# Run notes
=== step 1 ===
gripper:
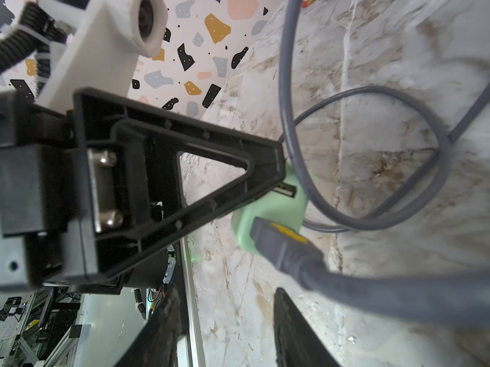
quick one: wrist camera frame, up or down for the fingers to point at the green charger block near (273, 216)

Up

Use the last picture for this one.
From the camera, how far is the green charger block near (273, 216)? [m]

~0.085 meters

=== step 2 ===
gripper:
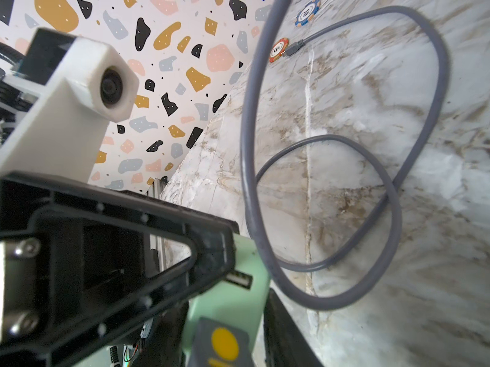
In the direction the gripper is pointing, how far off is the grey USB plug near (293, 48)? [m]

~0.282 meters

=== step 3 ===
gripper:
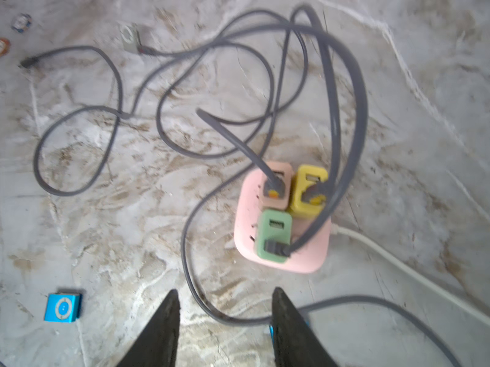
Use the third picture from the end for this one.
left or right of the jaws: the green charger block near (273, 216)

Right

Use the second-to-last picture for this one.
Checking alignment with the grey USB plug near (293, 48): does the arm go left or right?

Right

